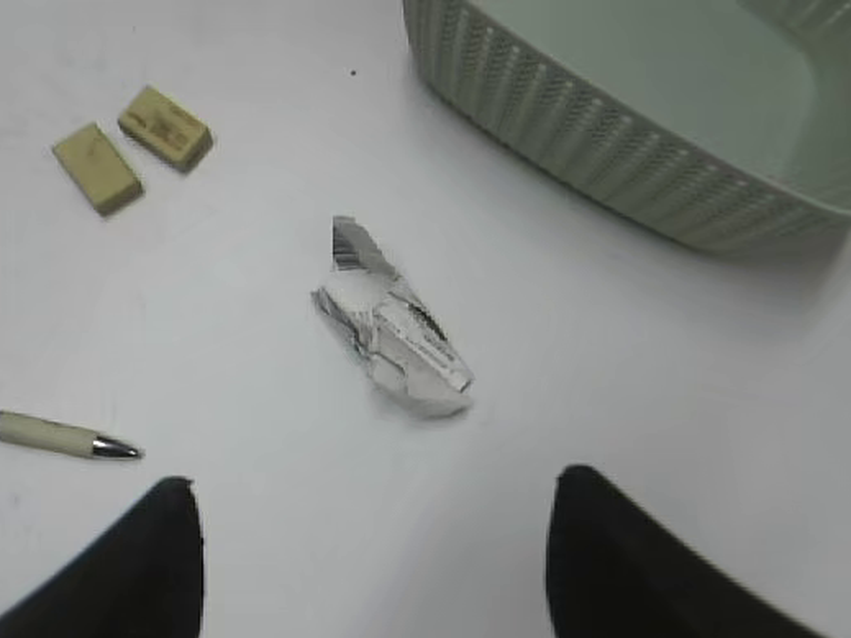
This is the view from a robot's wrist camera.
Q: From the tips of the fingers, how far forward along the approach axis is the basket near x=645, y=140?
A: Around 0.186 metres.
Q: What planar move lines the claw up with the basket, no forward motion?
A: 0.097 metres right, 0.027 metres up.
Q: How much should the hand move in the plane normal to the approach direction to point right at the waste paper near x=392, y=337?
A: 0.010 metres right, 0.056 metres down.
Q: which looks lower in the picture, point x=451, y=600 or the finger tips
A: Point x=451, y=600.
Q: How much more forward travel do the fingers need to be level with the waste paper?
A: Around 0.211 metres.
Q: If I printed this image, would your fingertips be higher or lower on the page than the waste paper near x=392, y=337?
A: Lower.
